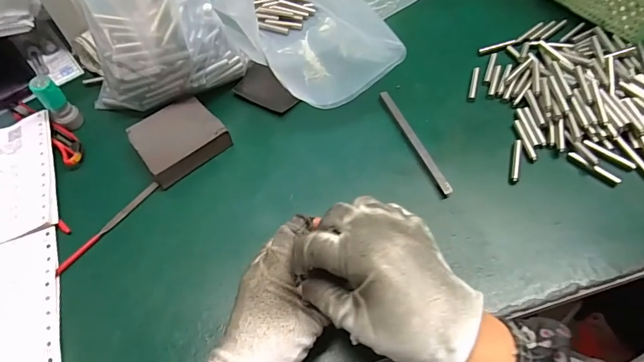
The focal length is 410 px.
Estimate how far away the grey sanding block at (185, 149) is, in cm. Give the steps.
Endpoints: (145, 165), (219, 119)
Physical span ≈ 8.7 cm
Span in the image = √((219 - 145)² + (165 - 119)²) = 87 px
Distance = focal length · physical span / span in the image = 410 · 8.7 / 87 = 41.0 cm
